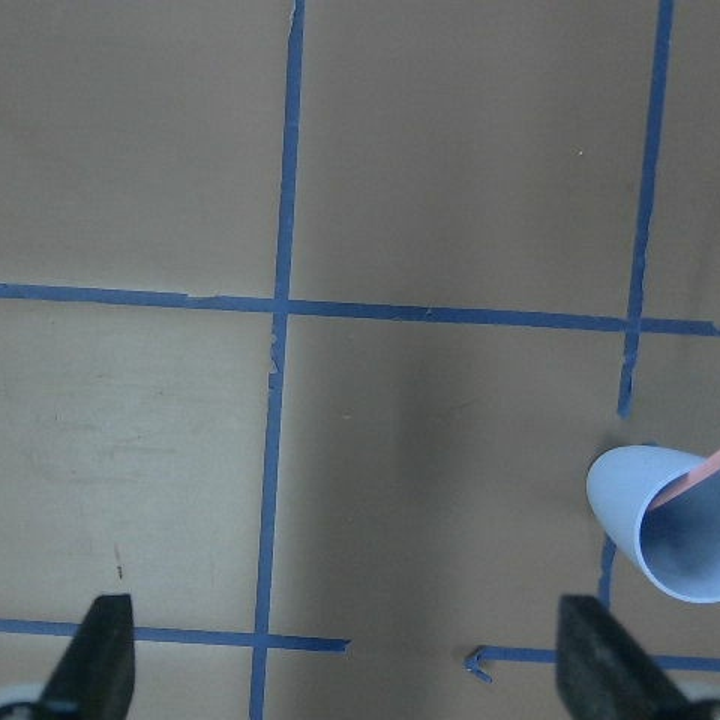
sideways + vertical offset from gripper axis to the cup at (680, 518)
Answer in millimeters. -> 246 millimeters right; 79 millimeters down
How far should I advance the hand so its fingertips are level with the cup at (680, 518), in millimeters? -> around 295 millimeters
